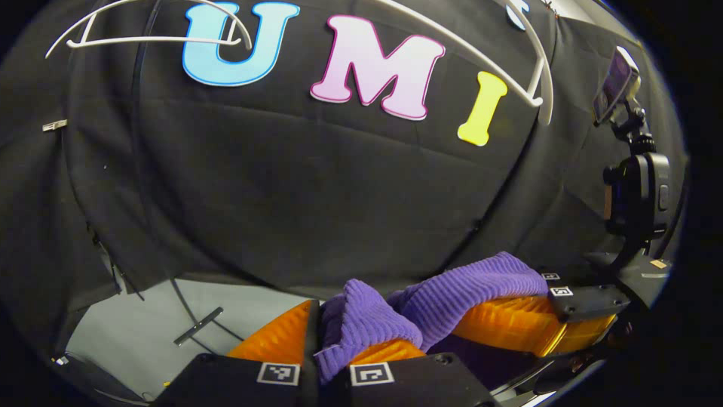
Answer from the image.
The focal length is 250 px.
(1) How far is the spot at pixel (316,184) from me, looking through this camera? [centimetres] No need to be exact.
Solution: 67 centimetres.
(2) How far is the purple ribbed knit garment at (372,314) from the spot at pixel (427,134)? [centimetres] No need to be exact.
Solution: 64 centimetres.
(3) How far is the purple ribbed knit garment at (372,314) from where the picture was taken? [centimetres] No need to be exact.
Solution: 10 centimetres.
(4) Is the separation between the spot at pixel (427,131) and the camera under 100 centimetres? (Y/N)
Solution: Y.
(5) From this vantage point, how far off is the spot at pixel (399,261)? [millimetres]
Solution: 894 millimetres.
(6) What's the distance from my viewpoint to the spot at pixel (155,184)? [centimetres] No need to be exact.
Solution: 58 centimetres.
